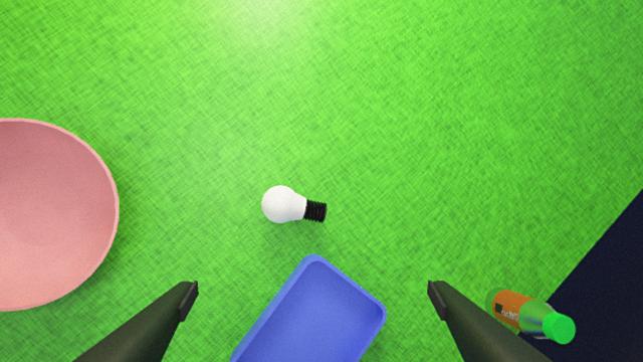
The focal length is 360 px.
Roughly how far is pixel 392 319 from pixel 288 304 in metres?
0.138

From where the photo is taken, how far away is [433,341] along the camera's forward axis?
472 millimetres

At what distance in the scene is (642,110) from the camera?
0.560 metres

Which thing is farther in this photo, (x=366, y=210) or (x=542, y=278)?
(x=542, y=278)

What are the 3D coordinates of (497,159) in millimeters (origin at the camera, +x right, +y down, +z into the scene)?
(251, -31, 505)

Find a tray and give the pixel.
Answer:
(313, 319)

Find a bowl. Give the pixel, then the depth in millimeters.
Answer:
[50,212], 390 millimeters

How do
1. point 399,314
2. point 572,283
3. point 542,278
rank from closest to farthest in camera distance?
point 399,314 → point 542,278 → point 572,283

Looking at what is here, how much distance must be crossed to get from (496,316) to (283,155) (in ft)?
1.149

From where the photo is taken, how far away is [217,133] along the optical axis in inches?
17.02

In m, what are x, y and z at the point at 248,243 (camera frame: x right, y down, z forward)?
(-0.089, 0.076, 0.432)

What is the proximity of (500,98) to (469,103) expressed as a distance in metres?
0.051

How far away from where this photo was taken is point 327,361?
0.440 metres

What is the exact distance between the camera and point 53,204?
1.281ft

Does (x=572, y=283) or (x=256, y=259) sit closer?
(x=256, y=259)

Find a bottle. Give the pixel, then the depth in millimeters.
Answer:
[529,316], 414 millimeters

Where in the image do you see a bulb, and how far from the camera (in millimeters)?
[290, 206], 403 millimeters

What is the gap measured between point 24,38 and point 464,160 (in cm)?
55.6

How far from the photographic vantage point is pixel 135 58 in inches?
16.49

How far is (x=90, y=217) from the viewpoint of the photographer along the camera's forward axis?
39.6 cm

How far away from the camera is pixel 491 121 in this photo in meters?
0.507
